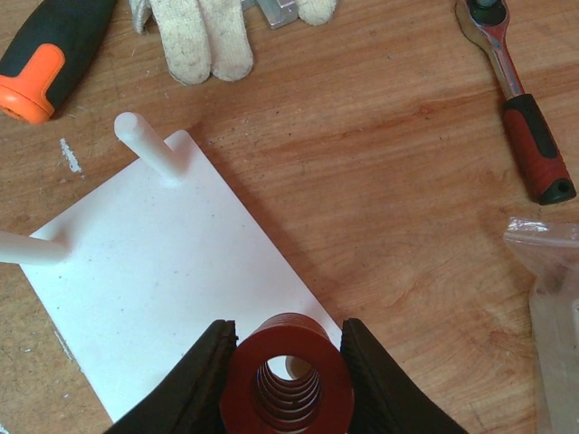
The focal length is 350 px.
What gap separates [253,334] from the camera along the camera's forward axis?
0.081 metres

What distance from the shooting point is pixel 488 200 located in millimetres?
211

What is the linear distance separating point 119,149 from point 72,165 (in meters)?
0.031

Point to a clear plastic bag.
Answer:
[552,272]

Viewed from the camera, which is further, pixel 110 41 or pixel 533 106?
pixel 110 41

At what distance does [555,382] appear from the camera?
6.96 inches

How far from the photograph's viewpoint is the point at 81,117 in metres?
0.230

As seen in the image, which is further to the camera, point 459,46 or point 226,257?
point 459,46

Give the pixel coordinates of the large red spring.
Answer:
(288, 381)

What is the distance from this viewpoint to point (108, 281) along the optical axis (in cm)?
19.2

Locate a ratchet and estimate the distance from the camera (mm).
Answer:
(516,100), 210 mm

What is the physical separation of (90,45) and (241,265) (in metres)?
0.172

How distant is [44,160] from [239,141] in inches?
4.98

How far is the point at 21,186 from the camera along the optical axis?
221 millimetres

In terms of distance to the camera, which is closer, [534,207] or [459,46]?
[534,207]

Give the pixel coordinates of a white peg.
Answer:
[300,366]

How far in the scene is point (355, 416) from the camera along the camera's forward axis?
0.080 m

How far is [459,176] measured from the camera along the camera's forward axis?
0.705 feet

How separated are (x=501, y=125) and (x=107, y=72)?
262 mm

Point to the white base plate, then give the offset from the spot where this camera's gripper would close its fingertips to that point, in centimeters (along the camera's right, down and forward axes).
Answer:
(155,272), offset (-7.3, -0.1, 9.7)

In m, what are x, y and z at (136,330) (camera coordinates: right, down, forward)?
(-0.080, 0.061, 0.186)

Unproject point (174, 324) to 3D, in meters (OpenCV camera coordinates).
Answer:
(-0.060, 0.058, 0.186)
